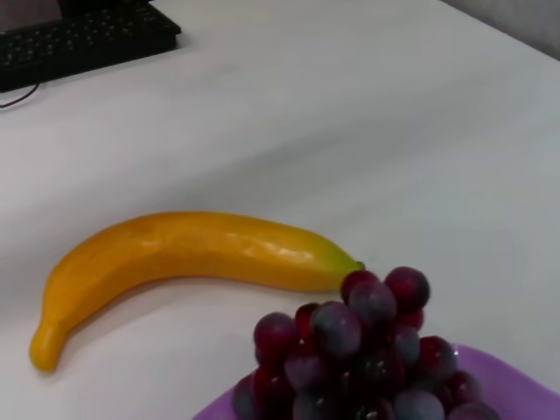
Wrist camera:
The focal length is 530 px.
> Estimate the camera's range to the keyboard at [83, 39]. Report lengths in cm.
52.3cm.
> How far back from the lens is the banana at [188, 254], in cm?
31.3cm.
> Depth of the spot at pixel [233, 144] from the viewer, in cm?
43.1cm.
> How do the spot at pixel [476, 181] and the spot at pixel [123, 85] compare, which is closer to the camera?
The spot at pixel [476, 181].
> Looking at this photo, is the spot at pixel [471, 132] farther from the camera than the spot at pixel [272, 301]? Yes or no?
Yes.
> What's the z-distance of the spot at pixel [24, 44] from the camera, in cm?
52.3cm.
